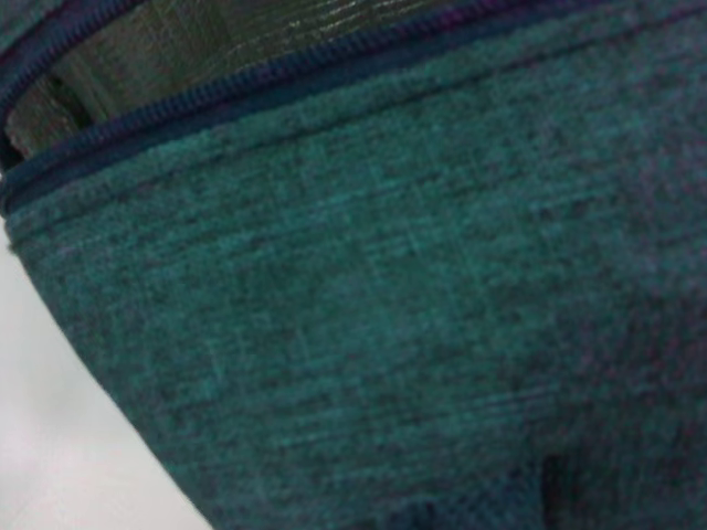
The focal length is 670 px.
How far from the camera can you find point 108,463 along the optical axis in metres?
0.24

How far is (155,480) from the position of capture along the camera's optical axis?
9.38 inches

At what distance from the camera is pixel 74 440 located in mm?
247

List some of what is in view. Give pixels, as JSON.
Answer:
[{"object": "blue bag", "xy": [388, 277]}]

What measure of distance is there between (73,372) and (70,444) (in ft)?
0.09

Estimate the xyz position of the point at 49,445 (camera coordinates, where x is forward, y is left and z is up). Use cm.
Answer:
(24.8, 11.4, -6.5)

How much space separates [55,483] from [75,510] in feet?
0.04

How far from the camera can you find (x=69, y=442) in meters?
0.25

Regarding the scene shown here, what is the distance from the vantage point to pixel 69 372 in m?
0.26

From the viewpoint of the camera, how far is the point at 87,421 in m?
0.25

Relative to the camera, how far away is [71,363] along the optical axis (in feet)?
0.85

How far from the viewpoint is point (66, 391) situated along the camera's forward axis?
0.837ft

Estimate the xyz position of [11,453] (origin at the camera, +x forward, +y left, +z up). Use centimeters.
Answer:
(24.8, 12.8, -6.8)
